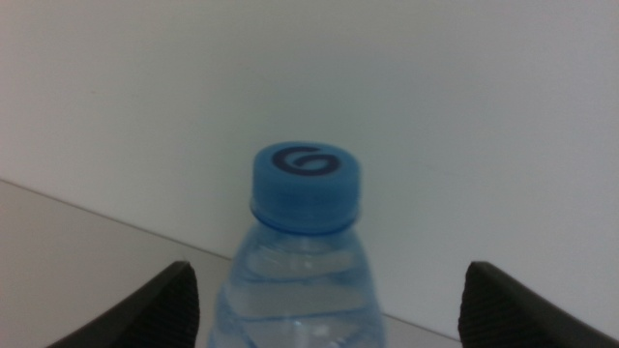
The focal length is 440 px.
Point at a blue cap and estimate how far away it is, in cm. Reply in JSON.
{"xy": [305, 182], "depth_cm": 27.3}
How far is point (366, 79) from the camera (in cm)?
23.8
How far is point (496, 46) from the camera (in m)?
0.207
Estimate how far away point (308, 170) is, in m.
0.271
